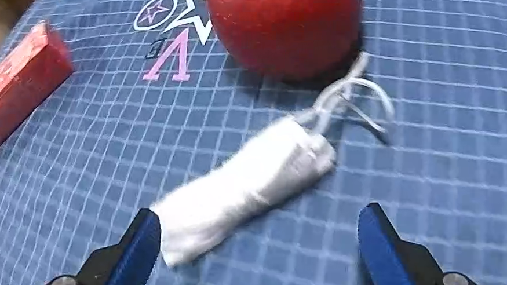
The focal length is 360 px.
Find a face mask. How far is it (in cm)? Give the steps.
Position in the image: (287, 157)
Edges: (252, 138), (293, 195)
Size in the image = √((293 − 252)² + (195 − 138)²) = 70 px
Physical size ≈ 3.0 cm
Depth = focal length × physical size ÷ size in the image = 360 × 3.0 ÷ 70 = 15.4 cm
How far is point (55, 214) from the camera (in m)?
0.198
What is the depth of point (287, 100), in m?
0.182
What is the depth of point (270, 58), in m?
0.165
